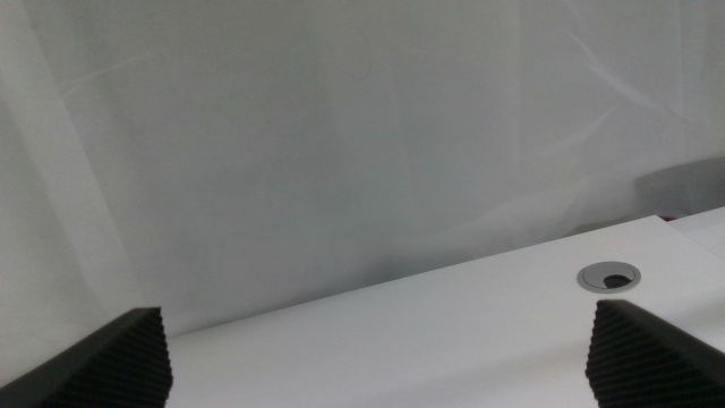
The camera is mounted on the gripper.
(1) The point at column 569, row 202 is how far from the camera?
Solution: 63.8 centimetres
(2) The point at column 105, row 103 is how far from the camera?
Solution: 53.5 centimetres
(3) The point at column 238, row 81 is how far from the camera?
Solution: 54.2 centimetres
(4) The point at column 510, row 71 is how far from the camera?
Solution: 57.5 centimetres
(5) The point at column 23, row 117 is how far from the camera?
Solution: 52.9 centimetres
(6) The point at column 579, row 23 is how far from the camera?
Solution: 57.1 centimetres
